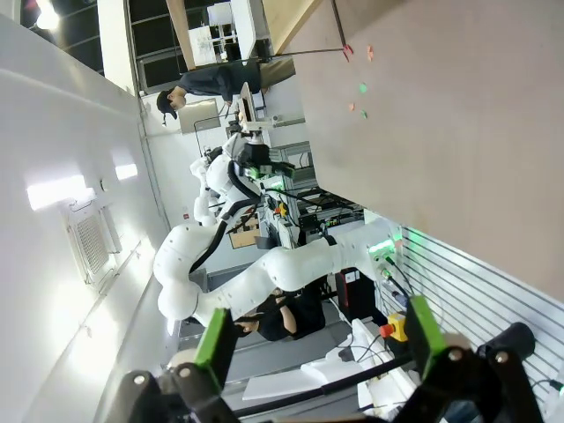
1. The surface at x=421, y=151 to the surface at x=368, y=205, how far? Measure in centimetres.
Close to 27.0 centimetres.
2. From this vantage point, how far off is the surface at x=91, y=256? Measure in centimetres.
It's about 278.0 centimetres away.
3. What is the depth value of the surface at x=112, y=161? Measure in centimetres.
Roughly 398.4 centimetres.
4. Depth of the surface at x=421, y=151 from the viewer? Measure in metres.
Looks like 0.475 metres.
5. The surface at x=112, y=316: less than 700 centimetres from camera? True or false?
true
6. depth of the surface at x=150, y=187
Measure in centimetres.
I'd say 595.8 centimetres.
